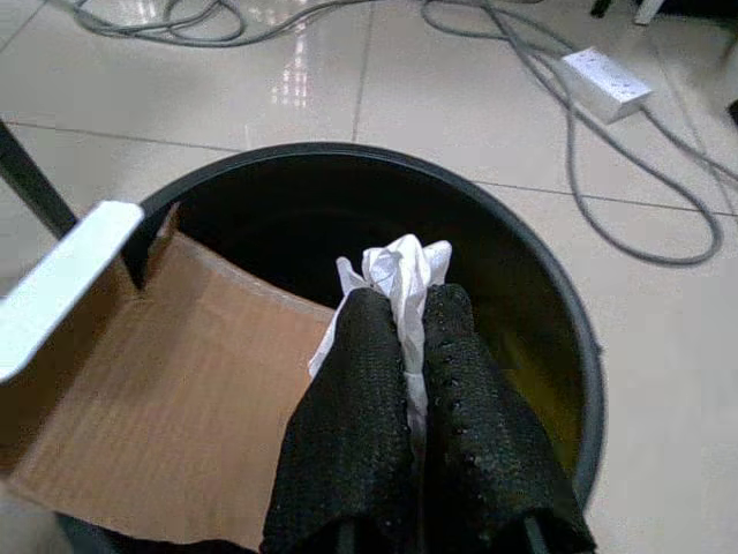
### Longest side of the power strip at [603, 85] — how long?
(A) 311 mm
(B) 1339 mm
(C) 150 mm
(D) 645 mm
C

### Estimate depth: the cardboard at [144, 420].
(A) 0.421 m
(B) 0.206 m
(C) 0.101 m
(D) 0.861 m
B

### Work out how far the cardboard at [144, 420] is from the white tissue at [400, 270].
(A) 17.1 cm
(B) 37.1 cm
A

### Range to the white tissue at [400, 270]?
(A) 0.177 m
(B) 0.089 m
B

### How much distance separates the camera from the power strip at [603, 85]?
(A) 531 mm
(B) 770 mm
B

